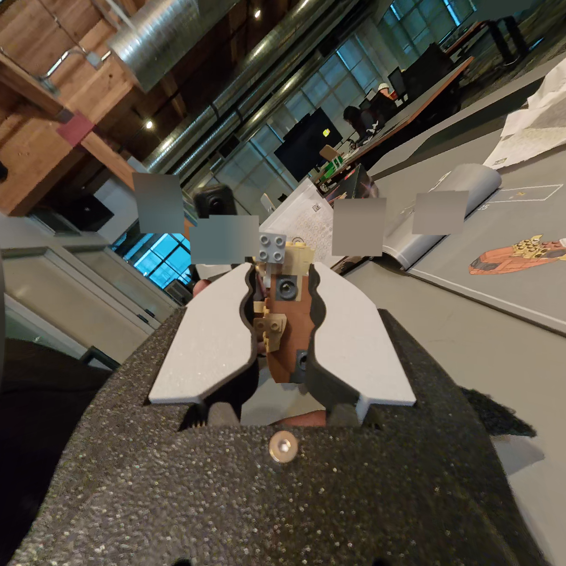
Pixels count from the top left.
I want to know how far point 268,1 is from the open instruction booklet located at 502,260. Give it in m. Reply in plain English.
The segment joining point 268,1 and the open instruction booklet located at 502,260 has a length of 5.39 m.
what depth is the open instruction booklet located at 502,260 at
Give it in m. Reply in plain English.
Looking through the camera, the open instruction booklet located at 502,260 is about 0.18 m away.
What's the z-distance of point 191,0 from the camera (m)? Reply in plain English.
The range from the camera to point 191,0 is 2.04 m.
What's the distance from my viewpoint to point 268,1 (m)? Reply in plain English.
Seen from the camera, point 268,1 lies at a depth of 3.55 m.
